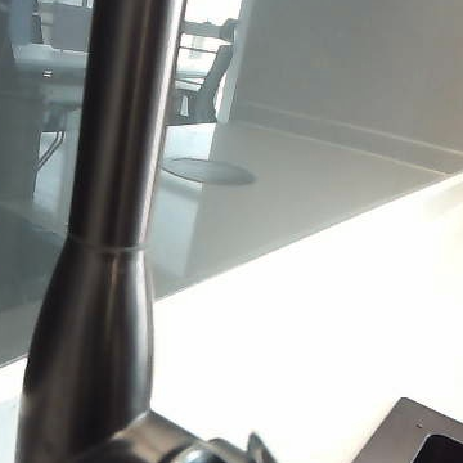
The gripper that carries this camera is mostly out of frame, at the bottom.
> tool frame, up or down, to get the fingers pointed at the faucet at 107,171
up
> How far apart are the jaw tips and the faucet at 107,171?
47 mm
